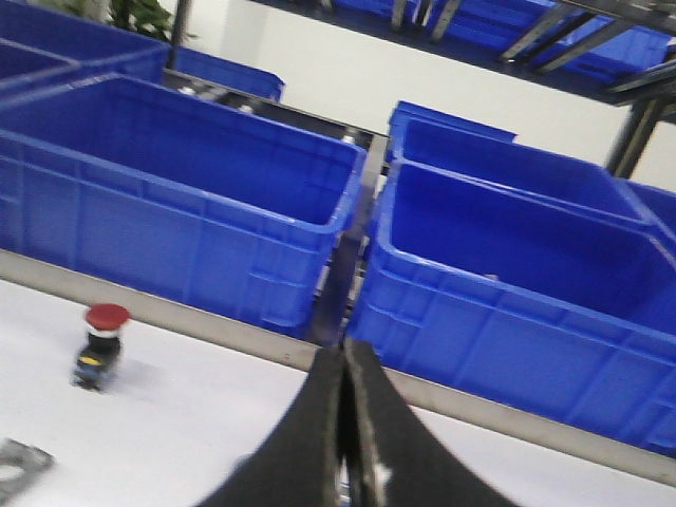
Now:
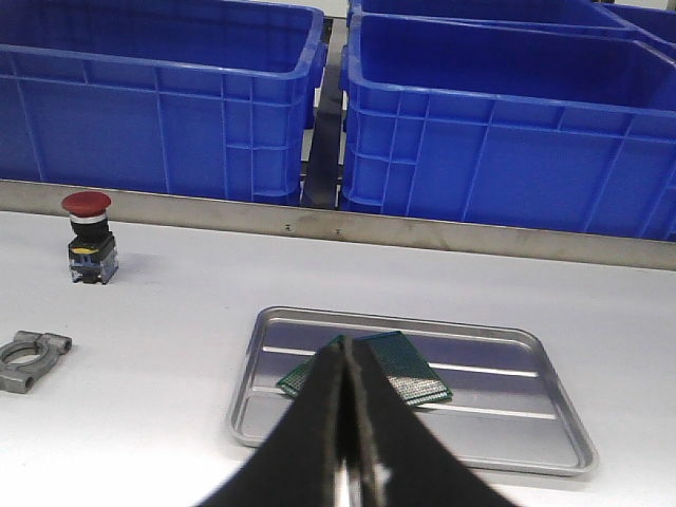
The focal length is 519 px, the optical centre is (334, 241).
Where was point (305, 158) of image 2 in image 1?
[319, 286]
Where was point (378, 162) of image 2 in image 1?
[386, 316]
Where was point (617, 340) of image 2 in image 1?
out of view
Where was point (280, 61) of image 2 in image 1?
[317, 185]
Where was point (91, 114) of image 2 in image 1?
[133, 221]
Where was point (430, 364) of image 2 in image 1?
out of view
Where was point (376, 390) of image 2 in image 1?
on the gripper
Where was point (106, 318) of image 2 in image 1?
[96, 433]
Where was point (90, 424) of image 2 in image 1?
out of view
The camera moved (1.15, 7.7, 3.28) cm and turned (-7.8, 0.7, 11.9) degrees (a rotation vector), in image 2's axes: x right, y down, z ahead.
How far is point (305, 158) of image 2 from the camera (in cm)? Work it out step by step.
Same point in image 1: (319, 286)
Lens distortion: small
With the camera's turn undone = (319, 286) rotated by (7.8, -0.7, -11.9) degrees = (315, 218)
Disparity in y = 218 - 158 = 60 px
Pixels from centre = 218 - 241 = -23 px
Depth = (focal length * move down - pixels from centre * move ahead) / disparity = (519 * 7.7 - (-23) * 3.28) / 60 = (3996.3 - (-75.44)) / 60 = 4071.74 / 60 = 67.9 cm
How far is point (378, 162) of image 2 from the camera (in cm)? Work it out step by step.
Same point in image 1: (386, 316)
Lens distortion: small
With the camera's turn undone = (386, 316) rotated by (7.8, -0.7, -11.9) degrees = (386, 234)
Disparity in y = 234 - 162 = 72 px
Pixels from centre = 234 - 241 = -7 px
Depth = (focal length * move down - pixels from centre * move ahead) / disparity = (519 * 7.7 - (-7) * 3.28) / 72 = (3996.3 - (-22.96)) / 72 = 4019.26 / 72 = 55.8 cm
